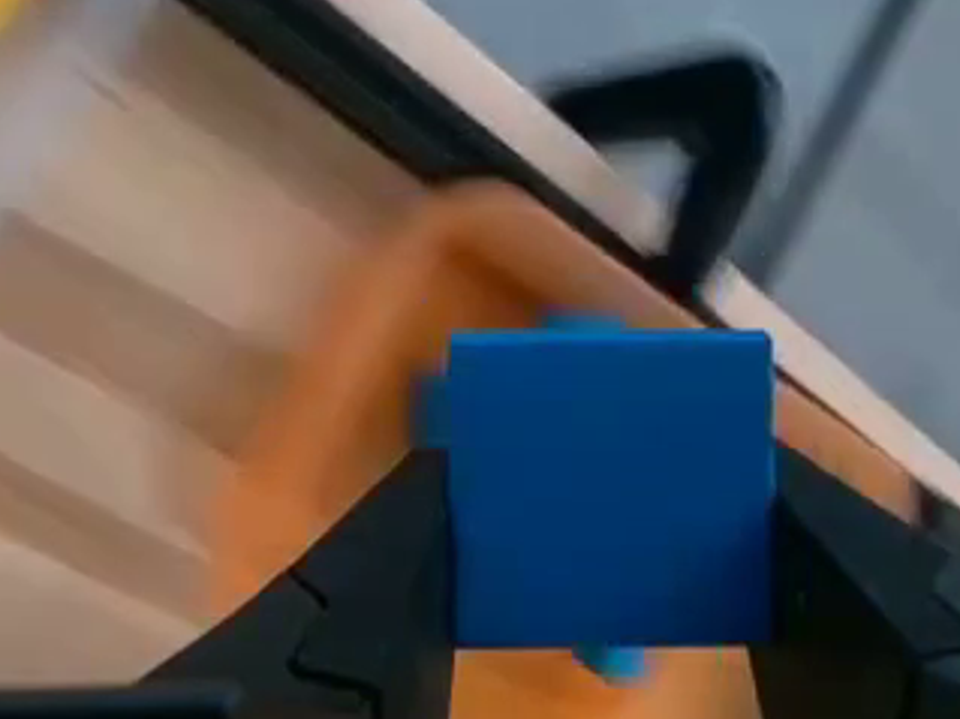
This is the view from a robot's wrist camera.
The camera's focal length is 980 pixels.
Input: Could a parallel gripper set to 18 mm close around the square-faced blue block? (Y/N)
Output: N
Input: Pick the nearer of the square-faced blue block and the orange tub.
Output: That would be the square-faced blue block.
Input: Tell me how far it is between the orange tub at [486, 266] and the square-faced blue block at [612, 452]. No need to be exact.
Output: Estimated: 205 mm.
